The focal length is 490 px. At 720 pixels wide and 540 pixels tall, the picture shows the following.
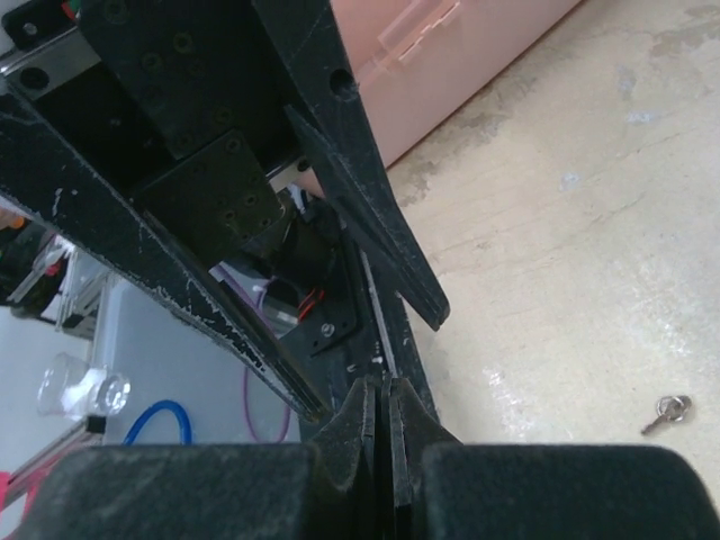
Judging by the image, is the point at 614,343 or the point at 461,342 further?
the point at 461,342

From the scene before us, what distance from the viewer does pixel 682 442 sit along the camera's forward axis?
0.273 meters

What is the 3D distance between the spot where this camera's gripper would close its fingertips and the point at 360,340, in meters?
0.328

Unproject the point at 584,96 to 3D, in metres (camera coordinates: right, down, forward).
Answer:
(0.194, -0.150, 0.410)

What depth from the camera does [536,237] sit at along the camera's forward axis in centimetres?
39.1

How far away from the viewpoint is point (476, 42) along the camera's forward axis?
43.8 centimetres

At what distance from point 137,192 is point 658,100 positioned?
379 mm

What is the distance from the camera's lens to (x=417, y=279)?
0.153 m

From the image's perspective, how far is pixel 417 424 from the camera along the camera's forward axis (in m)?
0.090

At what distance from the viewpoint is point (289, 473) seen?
0.034 m

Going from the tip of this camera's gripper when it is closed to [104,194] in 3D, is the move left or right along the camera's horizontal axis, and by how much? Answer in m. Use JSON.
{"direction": "left", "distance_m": 0.073}

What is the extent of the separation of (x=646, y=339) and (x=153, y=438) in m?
0.599

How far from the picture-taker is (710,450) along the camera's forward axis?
26.3 centimetres

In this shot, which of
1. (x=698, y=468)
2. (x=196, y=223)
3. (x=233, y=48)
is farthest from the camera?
(x=698, y=468)

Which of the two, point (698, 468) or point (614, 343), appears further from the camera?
point (614, 343)

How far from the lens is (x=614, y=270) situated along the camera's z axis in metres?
0.338

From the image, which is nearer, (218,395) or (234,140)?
(234,140)

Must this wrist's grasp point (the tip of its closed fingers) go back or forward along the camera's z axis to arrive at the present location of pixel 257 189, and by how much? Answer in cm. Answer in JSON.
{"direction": "forward", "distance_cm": 3.3}

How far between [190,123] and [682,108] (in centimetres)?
35.9

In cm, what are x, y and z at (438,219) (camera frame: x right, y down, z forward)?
(7.6, -4.8, 47.0)

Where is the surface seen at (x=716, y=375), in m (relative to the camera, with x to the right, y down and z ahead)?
(0.212, 0.063, 0.274)

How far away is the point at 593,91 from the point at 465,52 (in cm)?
11.9

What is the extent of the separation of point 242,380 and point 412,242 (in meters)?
0.464

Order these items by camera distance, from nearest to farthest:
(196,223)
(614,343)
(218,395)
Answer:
(196,223)
(614,343)
(218,395)

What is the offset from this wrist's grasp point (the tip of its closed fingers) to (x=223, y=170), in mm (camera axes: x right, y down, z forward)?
(-53, -61, 19)

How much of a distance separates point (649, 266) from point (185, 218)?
0.301 metres

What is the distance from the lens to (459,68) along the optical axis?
455mm
